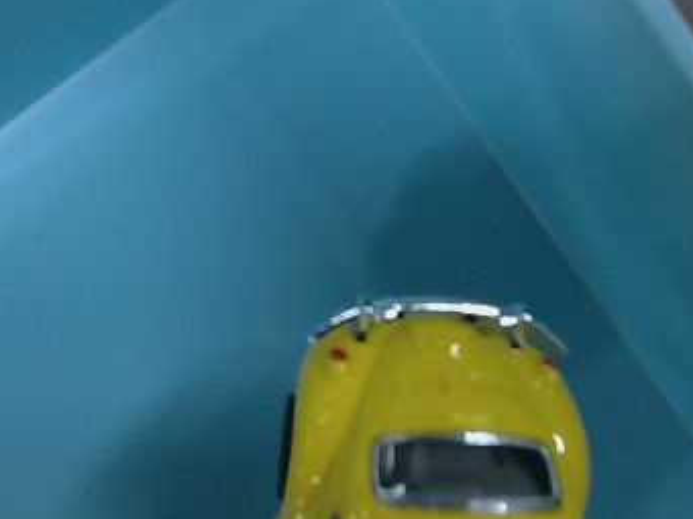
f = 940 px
camera-nearest of pixel (394, 501) and pixel (196, 96): Pixel (394, 501).
distance pixel (394, 501) to pixel (641, 432): 0.132 m.
camera range to pixel (473, 102): 0.216 m.
distance from pixel (459, 406) to pixel (49, 106): 0.144 m.
greater camera distance (pixel (459, 406), pixel (49, 106)): Pixel (49, 106).
real distance pixel (176, 373) to pixel (196, 96): 0.066 m.
pixel (176, 373) depth estimate: 0.223 m.
